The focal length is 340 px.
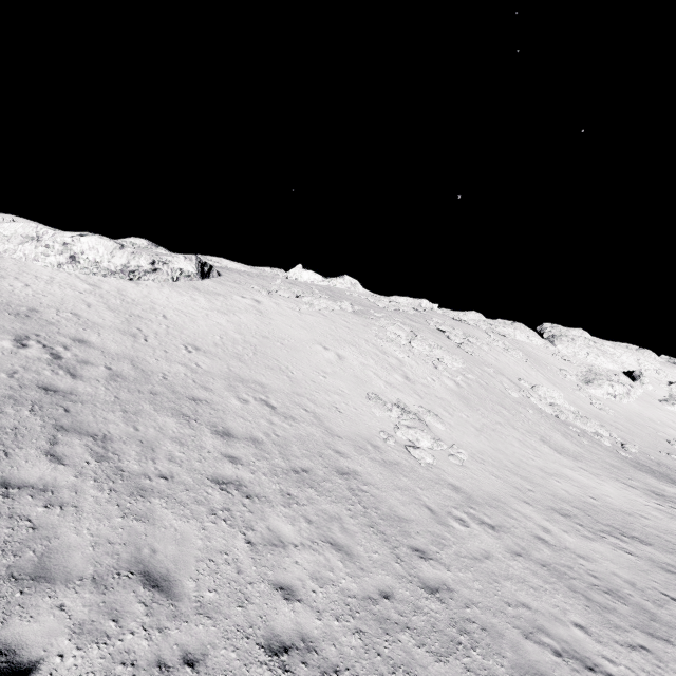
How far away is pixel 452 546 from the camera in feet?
32.1

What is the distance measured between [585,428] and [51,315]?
118ft

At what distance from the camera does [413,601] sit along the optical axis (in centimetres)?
754

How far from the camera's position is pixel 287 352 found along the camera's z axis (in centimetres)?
1970

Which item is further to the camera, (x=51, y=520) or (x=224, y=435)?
(x=224, y=435)

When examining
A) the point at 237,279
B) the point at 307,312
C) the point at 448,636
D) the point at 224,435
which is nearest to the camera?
the point at 448,636

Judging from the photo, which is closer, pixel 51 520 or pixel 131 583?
pixel 131 583

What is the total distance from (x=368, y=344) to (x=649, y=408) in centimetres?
4653

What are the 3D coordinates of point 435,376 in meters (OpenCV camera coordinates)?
(6.96, 2.75, 24.09)

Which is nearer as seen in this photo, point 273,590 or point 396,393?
point 273,590

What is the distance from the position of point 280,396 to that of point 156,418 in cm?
543

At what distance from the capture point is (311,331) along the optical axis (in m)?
24.1

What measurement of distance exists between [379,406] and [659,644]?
37.2ft

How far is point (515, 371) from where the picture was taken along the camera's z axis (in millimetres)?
35625

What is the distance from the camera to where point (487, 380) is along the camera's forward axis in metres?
27.4

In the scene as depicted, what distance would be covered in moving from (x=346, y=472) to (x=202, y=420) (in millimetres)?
5160

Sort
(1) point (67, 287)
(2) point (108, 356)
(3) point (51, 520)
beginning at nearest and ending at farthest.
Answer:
(3) point (51, 520)
(2) point (108, 356)
(1) point (67, 287)

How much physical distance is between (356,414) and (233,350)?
7212mm

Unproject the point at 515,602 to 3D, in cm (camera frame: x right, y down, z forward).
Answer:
(449, 667, 852)

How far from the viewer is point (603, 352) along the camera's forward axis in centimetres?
6359

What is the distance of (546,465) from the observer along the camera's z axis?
60.3ft

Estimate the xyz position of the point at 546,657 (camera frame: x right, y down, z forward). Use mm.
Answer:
(4465, 6839, 7234)

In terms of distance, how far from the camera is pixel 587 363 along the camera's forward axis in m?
57.2
